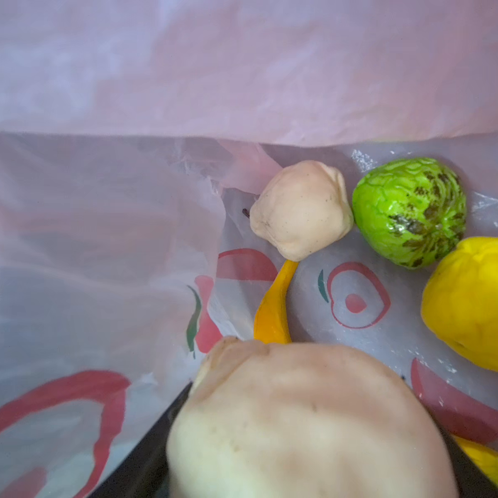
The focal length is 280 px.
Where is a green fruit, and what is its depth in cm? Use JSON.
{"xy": [409, 212], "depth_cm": 16.3}
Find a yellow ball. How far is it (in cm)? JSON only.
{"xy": [494, 303], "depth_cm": 14.8}
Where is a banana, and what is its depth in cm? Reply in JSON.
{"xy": [272, 310], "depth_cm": 21.3}
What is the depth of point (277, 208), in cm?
19.1
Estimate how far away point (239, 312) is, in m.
0.240
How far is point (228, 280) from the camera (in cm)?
25.1
